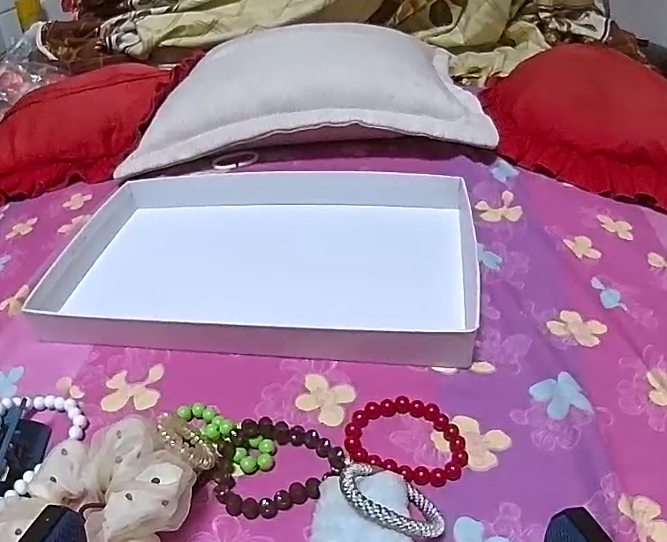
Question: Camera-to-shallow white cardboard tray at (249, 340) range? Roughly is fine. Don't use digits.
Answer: Fourteen inches

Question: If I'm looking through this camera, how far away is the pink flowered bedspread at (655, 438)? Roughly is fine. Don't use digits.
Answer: Eleven inches

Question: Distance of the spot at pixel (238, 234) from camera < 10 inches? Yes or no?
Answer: No

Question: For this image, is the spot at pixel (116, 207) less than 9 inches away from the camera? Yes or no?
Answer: No

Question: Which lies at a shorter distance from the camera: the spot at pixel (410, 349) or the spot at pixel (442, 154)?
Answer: The spot at pixel (410, 349)

